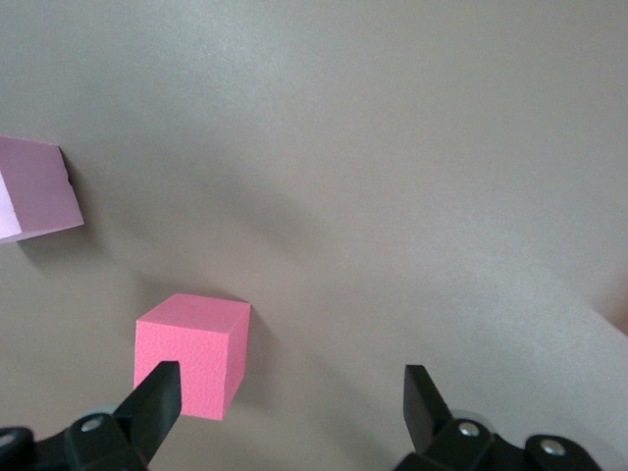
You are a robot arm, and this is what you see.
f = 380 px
[request] If the pink block near <197, 331> were shoved to the left across the picture, would it head toward the middle or the edge?
Options: the edge | the middle
[reply] the edge
[request] After turning the image 90 degrees clockwise, is the pink cube near <37, 200> below or above the pink block near <197, 331>?
Options: below | above
[reply] above
[request] In the camera image, if the gripper moves a little to the left, is it moving away from or toward the pink cube near <37, 200>?
Options: toward | away from
[reply] toward
